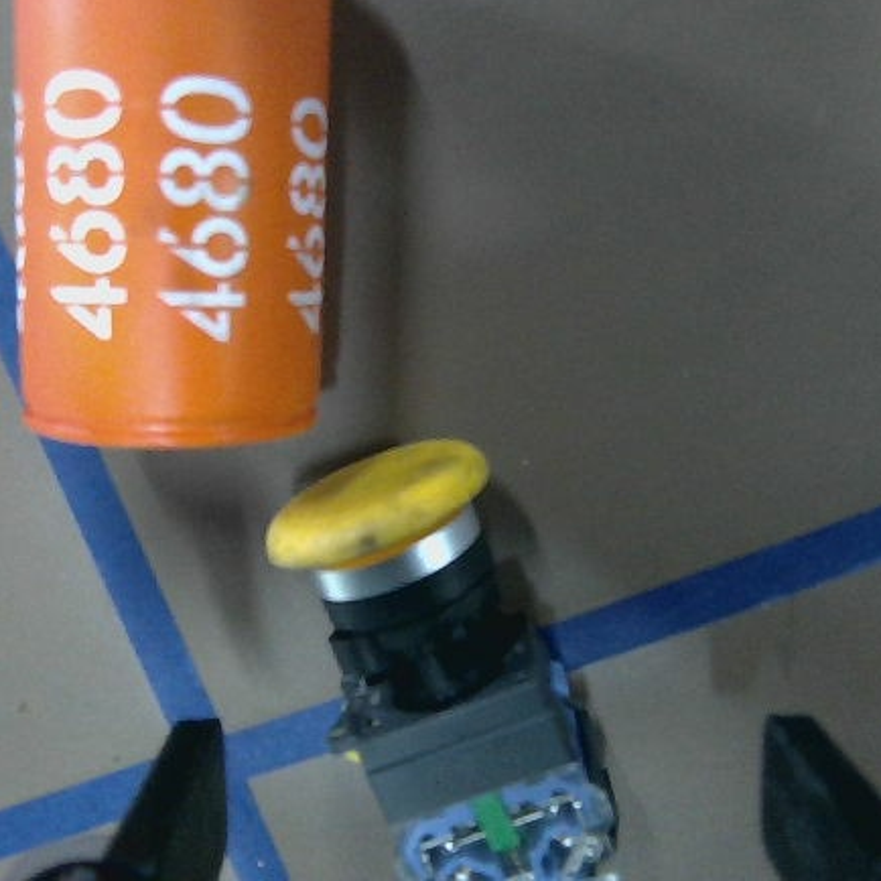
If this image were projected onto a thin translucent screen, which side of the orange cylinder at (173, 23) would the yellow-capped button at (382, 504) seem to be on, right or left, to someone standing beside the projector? Right.
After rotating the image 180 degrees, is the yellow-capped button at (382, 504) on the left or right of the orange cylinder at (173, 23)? Left.
